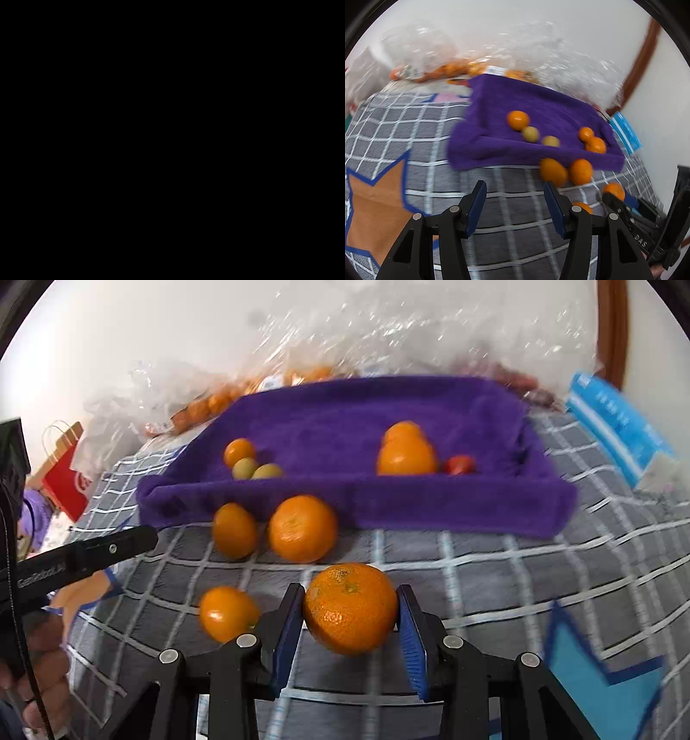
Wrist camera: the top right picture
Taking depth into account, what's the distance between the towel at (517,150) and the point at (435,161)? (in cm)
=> 10.1 cm
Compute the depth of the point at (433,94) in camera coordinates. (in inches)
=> 8.5 in
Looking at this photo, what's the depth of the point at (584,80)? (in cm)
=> 31.0 cm
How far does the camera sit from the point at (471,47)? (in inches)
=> 11.6 in
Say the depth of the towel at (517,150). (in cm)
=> 15.5 cm
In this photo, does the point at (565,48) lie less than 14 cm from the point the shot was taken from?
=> no
